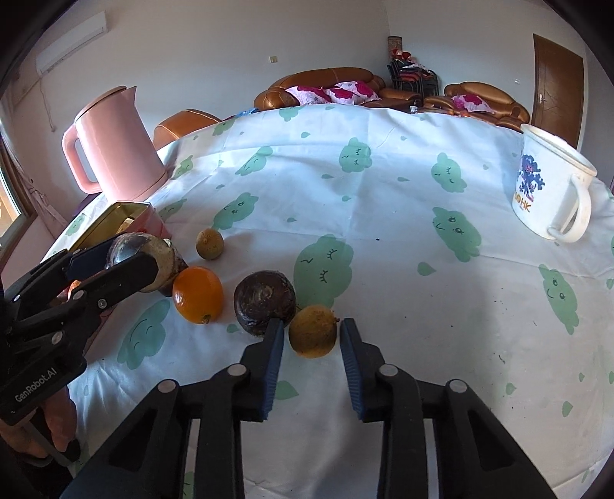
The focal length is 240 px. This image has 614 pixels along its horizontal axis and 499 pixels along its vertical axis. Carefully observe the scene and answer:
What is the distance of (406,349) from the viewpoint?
11.9cm

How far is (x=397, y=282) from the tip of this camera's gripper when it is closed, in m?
0.066

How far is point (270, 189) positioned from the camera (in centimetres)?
26.1

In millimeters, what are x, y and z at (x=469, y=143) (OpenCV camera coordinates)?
(208, -157, 224)

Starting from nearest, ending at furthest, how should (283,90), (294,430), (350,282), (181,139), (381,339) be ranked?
(294,430) → (381,339) → (350,282) → (181,139) → (283,90)

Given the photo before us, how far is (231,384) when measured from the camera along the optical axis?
0.068 meters

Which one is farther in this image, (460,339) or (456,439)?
(460,339)

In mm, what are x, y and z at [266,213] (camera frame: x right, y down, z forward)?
(-43, -50, 227)

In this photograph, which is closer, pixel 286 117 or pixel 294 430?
pixel 294 430

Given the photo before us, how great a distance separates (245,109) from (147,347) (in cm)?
278.8

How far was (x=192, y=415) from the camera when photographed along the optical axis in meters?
0.061

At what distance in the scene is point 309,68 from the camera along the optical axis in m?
2.256

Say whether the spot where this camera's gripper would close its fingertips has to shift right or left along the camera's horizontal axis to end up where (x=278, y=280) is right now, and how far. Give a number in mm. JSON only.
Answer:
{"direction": "left", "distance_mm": 19}

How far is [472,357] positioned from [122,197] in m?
0.521

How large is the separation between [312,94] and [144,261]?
2502 millimetres

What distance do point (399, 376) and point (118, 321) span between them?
0.757 feet

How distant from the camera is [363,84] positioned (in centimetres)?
232.2

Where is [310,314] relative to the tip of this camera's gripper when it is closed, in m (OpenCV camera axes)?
(-0.001, -0.011, -0.010)

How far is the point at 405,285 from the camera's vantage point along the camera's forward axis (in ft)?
0.481

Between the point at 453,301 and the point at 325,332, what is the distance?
8.8 centimetres

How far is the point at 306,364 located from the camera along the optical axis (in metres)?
0.123

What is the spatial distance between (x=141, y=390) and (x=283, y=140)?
0.352 m

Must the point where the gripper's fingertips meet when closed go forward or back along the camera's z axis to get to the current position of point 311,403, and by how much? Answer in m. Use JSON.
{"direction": "back", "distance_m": 0.021}

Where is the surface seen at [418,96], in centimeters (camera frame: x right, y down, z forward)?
(153.0, -236.9, 243.0)

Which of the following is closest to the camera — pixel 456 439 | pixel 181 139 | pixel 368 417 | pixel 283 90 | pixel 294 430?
pixel 456 439

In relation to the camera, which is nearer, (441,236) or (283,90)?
(441,236)

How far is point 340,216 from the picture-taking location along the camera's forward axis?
205 millimetres
